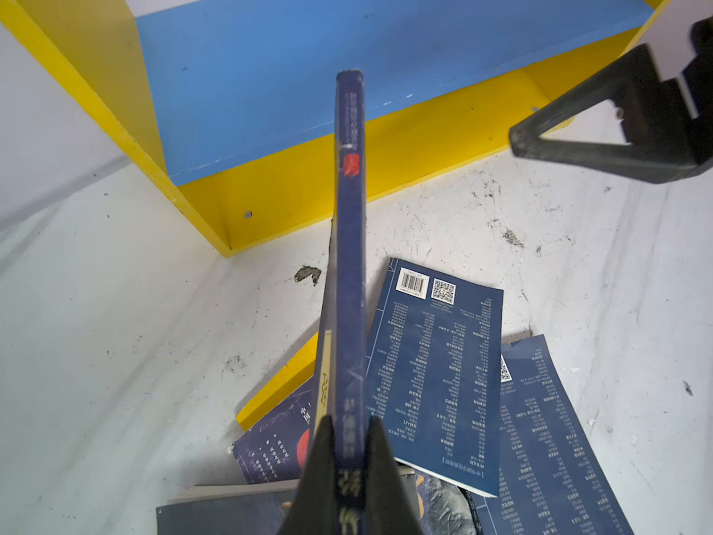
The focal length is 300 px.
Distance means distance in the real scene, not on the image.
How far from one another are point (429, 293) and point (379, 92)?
194mm

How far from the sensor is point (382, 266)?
0.366m

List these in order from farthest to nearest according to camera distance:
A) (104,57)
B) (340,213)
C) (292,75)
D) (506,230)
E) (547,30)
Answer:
(506,230) > (547,30) > (292,75) > (104,57) > (340,213)

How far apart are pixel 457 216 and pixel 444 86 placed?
0.510ft

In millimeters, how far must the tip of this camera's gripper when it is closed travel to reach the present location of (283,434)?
215

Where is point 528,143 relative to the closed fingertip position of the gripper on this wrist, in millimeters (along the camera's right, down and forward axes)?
(97, -114, 72)

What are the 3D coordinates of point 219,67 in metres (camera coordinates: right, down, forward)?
(-0.128, -0.175, 0.278)

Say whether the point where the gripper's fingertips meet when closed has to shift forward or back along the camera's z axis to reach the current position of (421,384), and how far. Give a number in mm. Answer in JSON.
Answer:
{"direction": "forward", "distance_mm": 188}

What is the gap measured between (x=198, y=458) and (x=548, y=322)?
0.392 m

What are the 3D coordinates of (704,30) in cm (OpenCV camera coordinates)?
(16.4, -10.4, 14.2)

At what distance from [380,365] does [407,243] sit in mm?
151

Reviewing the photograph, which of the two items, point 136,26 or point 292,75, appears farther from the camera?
point 136,26

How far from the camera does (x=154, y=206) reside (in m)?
0.393

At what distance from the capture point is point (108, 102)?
179mm

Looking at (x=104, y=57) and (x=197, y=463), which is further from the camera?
(x=197, y=463)

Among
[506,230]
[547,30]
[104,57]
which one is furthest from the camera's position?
[506,230]

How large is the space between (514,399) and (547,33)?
1.107 ft

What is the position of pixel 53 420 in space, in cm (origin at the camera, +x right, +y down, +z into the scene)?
(-31.2, 14.7, 30.7)

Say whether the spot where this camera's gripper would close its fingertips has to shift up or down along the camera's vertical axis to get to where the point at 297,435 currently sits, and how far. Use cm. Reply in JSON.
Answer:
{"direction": "down", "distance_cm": 9.4}

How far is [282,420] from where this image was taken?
280 mm

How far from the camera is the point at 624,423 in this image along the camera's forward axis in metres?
0.307

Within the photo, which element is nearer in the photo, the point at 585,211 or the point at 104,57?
the point at 104,57

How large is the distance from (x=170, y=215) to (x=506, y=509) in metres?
0.467

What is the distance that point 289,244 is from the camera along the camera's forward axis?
1.233 ft

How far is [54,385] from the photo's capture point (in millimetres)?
318

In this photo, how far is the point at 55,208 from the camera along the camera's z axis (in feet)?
1.286

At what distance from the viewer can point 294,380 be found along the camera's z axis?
30.7 centimetres
